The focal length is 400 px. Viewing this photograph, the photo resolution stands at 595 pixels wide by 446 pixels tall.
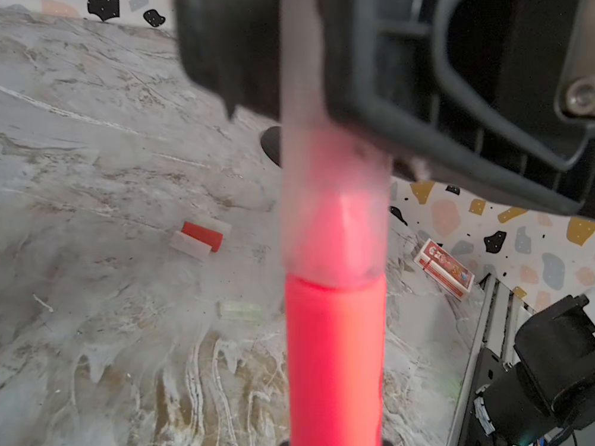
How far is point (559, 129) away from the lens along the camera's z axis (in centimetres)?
7.5

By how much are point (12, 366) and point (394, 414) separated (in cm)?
29.1

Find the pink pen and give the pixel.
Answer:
(334,421)

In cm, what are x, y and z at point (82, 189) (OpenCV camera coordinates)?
(-19.3, -2.8, 39.3)

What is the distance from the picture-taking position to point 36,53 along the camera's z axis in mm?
520

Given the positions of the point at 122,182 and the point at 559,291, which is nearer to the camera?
the point at 122,182

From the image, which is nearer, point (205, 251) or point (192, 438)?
point (192, 438)

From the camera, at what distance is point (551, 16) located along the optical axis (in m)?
0.07

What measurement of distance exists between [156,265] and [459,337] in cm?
36.8

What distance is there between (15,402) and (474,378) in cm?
42.2

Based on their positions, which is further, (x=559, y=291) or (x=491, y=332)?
(x=559, y=291)

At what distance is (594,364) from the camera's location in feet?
1.01

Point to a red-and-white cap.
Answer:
[201,239]

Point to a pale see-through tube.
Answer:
(238, 310)

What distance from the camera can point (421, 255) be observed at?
57.1cm

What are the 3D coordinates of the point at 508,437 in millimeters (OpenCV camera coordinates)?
(210, 200, 370)

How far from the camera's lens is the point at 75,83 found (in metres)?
0.51

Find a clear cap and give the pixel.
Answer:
[334, 217]

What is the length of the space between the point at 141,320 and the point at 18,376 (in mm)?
80

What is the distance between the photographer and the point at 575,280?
601 mm

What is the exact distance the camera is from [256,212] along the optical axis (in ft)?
1.61
